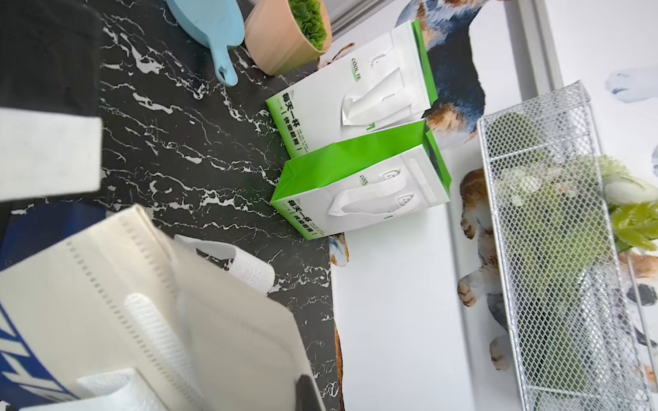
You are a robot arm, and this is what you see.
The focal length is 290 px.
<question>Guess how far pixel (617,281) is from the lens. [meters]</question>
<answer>0.338 meters.</answer>
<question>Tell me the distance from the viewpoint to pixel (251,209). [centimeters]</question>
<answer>47.5 centimeters.</answer>
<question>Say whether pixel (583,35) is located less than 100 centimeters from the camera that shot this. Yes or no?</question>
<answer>Yes.</answer>
